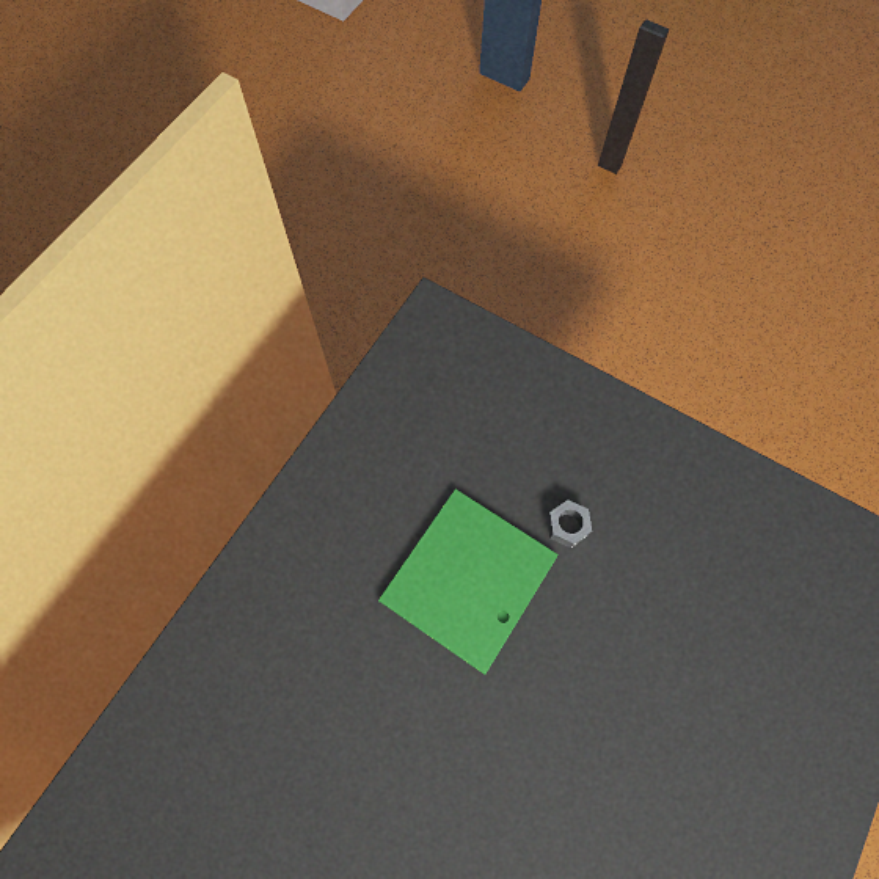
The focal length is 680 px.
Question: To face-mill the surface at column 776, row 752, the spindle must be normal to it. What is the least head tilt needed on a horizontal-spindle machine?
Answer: 90°

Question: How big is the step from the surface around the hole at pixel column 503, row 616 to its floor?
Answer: 5 mm

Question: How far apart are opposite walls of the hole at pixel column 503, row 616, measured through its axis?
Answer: 12 mm

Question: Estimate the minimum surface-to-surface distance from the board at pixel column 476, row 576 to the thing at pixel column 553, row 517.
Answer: 12 mm

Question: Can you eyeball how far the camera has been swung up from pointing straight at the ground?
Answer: 21°

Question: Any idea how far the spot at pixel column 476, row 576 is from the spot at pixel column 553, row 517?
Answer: 96 mm

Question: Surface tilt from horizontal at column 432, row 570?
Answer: 0°

